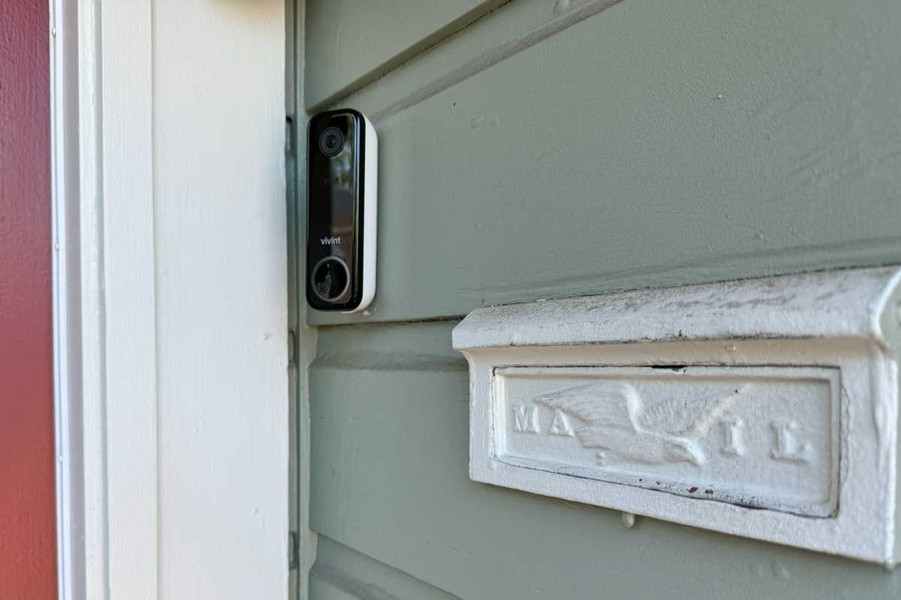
**Point (92, 143) or point (775, 134): which one is nearer the camera?
[A] point (92, 143)
[B] point (775, 134)**
[B] point (775, 134)

**Measure the white doorbell housing near (341, 212) to point (92, 143), straight line.
[A] 153 mm
[B] 281 mm
[C] 83 mm**
[A] 153 mm

**When you look at this photo, can you tell me which of the two, the white doorbell housing near (341, 212) or point (613, 118), is positioned farther away from the camera that took it?
[A] point (613, 118)
[B] the white doorbell housing near (341, 212)**
[B] the white doorbell housing near (341, 212)

**What's the depth to point (354, 60)?
[A] 491 mm
[B] 1054 mm**
[A] 491 mm

**Any idea how far point (775, 134) is from point (354, 60)?
[A] 286 mm
[B] 136 mm**
[A] 286 mm

